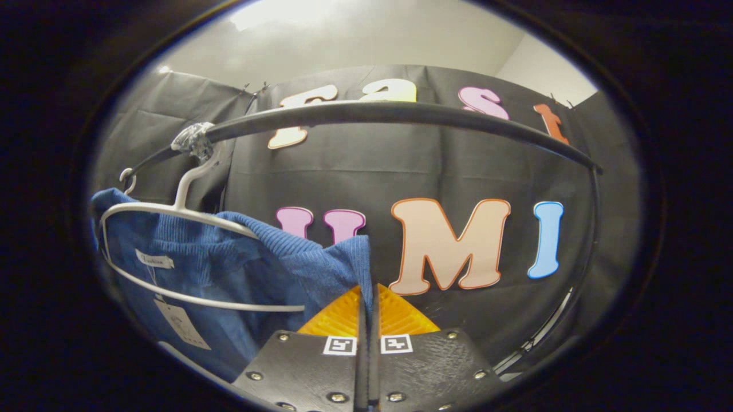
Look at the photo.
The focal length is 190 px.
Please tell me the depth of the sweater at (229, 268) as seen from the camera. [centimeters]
14.3 centimeters.
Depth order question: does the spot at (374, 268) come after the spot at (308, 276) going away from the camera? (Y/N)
Y.
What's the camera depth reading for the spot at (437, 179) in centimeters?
48.7 centimeters.
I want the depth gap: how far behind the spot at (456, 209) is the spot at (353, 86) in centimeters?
14.7 centimeters.
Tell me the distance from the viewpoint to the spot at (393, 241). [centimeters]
49.0 centimeters.
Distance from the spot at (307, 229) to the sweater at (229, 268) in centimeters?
40.9 centimeters.
